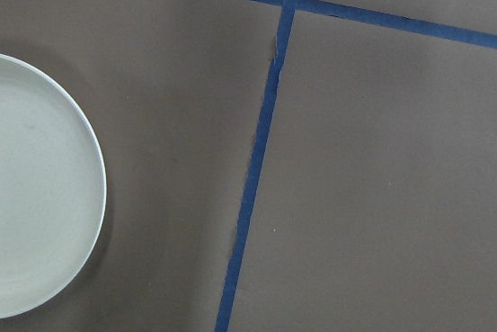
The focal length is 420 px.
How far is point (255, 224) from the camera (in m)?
0.328
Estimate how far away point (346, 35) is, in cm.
32.0
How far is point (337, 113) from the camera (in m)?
0.322
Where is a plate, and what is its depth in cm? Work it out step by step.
Location: (31, 181)
Edges: (31, 66), (31, 309)
Span in pixels = 309 - 66 = 243 px
True span ~ 18.5 cm
Distance from the camera = focal length * true span / span in pixels = 420 * 18.5 / 243 = 32.0 cm
